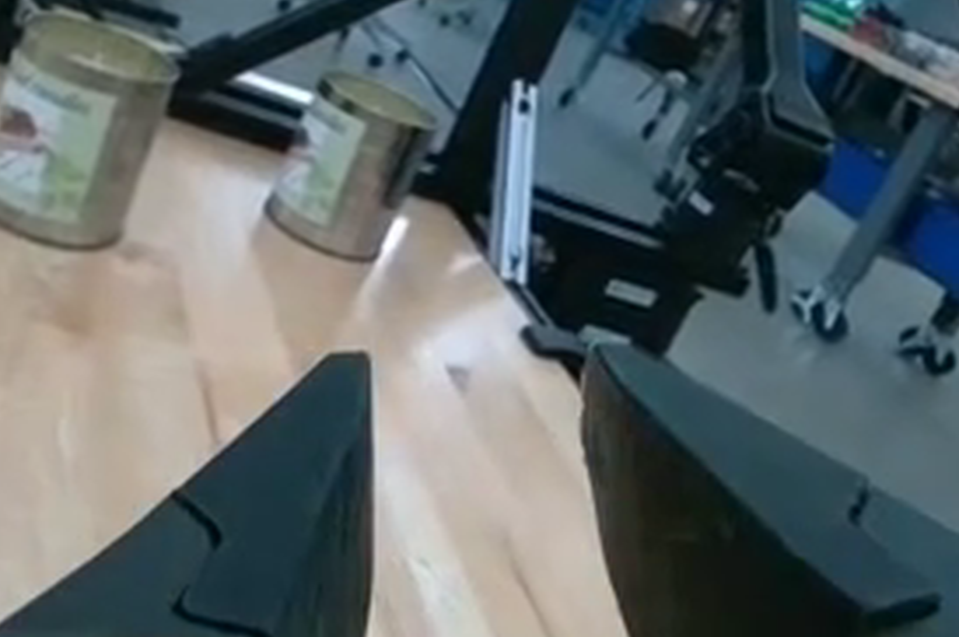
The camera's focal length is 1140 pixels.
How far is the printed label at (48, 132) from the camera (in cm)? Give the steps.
Real span: about 6.4 cm
Edges: (22, 211), (65, 82)
Span in pixels = sqrt((65 - 22)^2 + (211 - 82)^2) = 136 px
Depth = focal length * real span / span in pixels = 1140 * 6.4 / 136 = 53.6 cm
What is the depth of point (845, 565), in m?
0.064
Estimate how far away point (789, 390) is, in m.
3.508
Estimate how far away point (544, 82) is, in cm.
83.0
